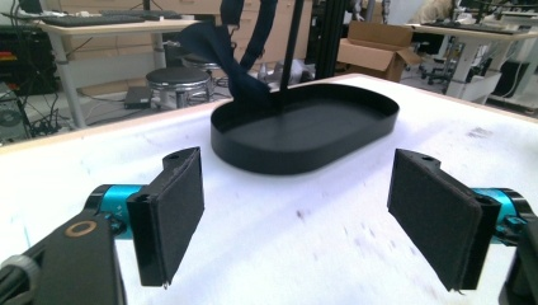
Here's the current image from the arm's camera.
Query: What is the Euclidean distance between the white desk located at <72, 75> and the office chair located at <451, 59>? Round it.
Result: 429 centimeters.
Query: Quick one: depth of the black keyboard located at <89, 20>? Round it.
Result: 119 centimeters.
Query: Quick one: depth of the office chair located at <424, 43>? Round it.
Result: 371 centimeters.
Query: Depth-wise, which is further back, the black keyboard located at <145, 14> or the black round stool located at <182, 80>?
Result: The black keyboard.
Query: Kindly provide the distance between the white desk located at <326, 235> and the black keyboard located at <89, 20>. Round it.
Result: 143 centimeters.
